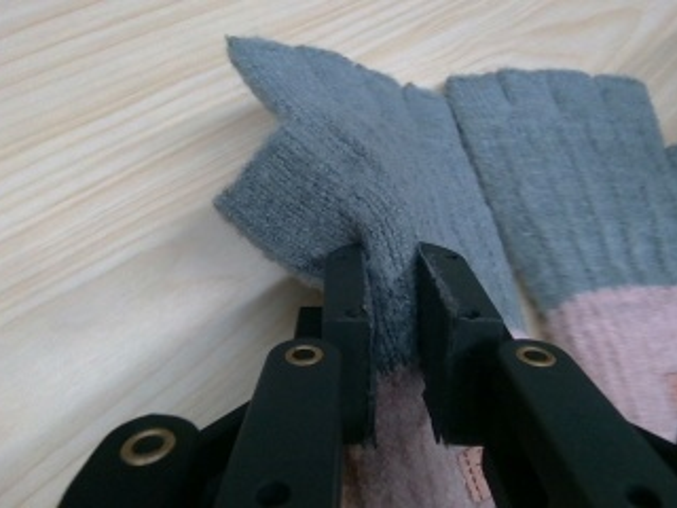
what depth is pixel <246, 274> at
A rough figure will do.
15 centimeters.
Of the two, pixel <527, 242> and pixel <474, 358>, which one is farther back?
Pixel <527, 242>.
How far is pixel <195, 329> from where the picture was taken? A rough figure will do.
14 centimeters.
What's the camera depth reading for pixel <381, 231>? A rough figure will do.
10 centimeters.
